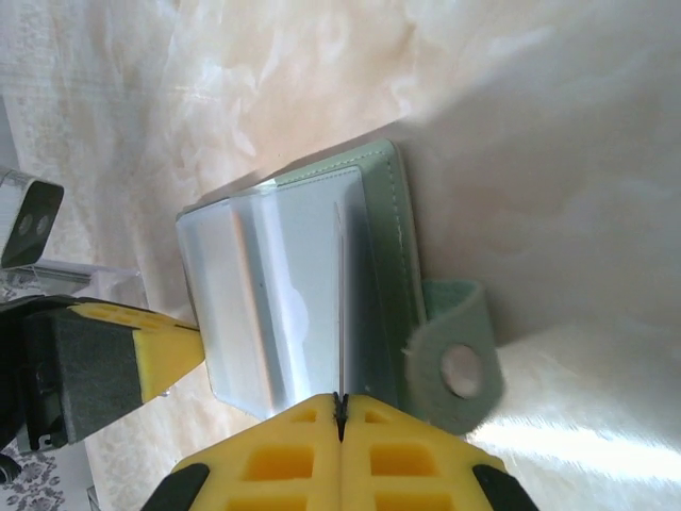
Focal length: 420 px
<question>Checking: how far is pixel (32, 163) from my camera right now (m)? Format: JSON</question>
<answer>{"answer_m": 0.557}</answer>
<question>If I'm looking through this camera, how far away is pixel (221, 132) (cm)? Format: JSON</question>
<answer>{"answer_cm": 19.0}</answer>
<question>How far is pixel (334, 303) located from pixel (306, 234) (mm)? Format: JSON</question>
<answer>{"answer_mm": 25}</answer>
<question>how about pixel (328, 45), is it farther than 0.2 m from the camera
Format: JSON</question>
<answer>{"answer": false}</answer>
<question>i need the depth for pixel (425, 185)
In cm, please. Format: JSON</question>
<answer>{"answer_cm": 11.6}</answer>
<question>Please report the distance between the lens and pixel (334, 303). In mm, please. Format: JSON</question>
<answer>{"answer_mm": 138}</answer>
